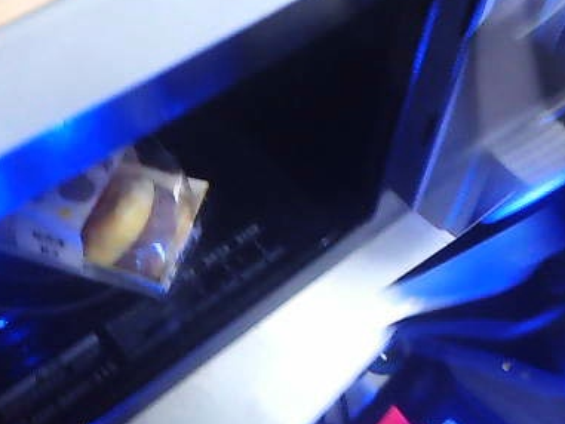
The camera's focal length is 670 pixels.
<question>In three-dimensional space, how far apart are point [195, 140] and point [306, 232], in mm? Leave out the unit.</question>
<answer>104</answer>
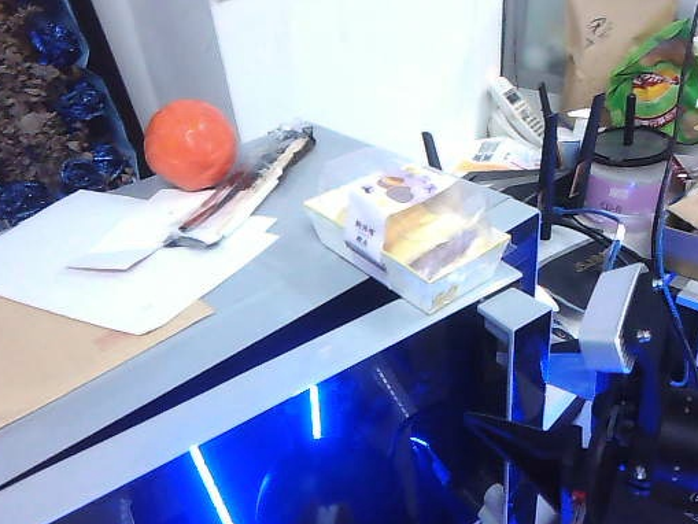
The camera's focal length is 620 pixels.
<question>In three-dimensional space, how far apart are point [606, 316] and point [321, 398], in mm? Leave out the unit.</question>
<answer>163</answer>
